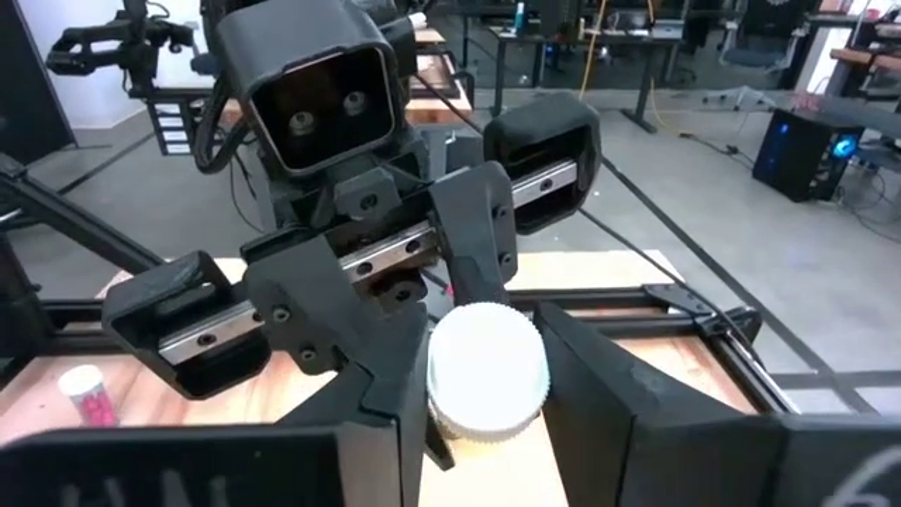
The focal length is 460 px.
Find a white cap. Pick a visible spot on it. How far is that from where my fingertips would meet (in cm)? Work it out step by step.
Where the fingertips would meet: pixel (490, 328), depth ≈ 10.9 cm
White cap: pixel (489, 378), depth ≈ 8.7 cm
Ahead = object depth - fingertip depth = 8.7 - 10.9 = -2.2 cm
Right of the fingertips ≈ -0.2 cm
Down from the fingertips ≈ 0.6 cm
Straight-line distance = sqrt(ahead^2 + right^2 + down^2) = sqrt((-2.2)^2 + (-0.2)^2 + 0.6^2) = 2.3 cm
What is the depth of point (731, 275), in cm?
200.9
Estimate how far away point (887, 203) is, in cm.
264.7
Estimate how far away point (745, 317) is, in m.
0.495
